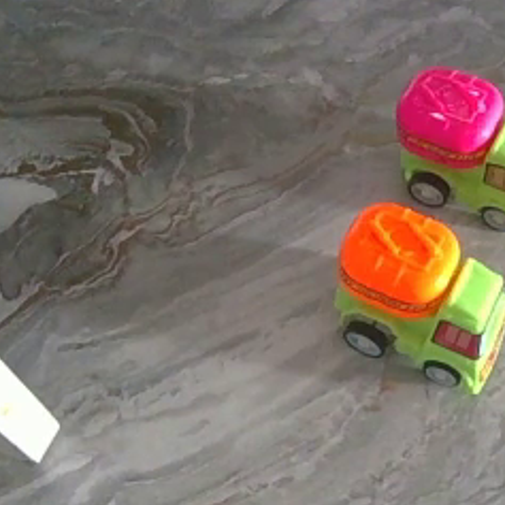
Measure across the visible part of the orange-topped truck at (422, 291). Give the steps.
Actual size ≈ 3.7 cm
Opposite edges: (399, 352), (447, 229)
Size in pixels = √((447 − 399)² + (352 − 229)²) = 132 px
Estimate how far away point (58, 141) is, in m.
0.267
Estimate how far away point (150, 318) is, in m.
0.240
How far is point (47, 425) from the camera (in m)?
0.211
